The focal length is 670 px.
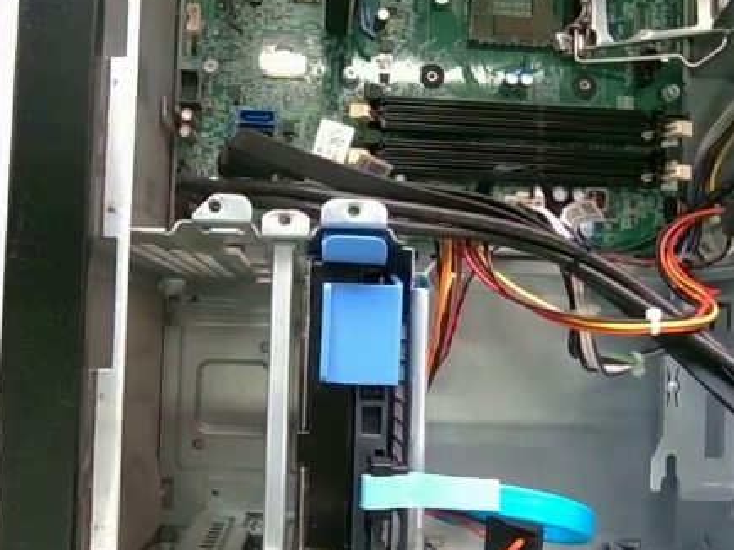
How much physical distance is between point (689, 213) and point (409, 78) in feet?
0.47

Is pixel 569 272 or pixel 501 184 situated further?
pixel 501 184

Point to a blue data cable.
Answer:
(478, 503)

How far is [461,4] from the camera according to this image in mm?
333

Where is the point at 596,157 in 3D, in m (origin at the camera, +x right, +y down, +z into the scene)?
(0.109, -0.055, 0.325)

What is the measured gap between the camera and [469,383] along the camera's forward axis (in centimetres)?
33.3

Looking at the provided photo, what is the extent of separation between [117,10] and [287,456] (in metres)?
0.12

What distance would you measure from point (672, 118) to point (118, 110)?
26.2 centimetres

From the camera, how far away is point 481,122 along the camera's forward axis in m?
0.32

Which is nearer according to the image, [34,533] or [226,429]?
[34,533]

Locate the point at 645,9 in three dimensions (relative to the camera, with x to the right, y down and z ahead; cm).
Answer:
(13.6, -12.9, 33.8)

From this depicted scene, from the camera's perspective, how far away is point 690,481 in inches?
10.93

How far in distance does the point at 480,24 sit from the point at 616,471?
232 millimetres

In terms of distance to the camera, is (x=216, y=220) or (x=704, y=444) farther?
(x=704, y=444)

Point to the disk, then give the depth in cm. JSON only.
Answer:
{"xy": [358, 414], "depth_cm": 17.5}

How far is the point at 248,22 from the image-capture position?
322 millimetres

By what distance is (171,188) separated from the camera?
0.993ft

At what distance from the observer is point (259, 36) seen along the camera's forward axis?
32.2 cm

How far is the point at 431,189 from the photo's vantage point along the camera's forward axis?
256mm
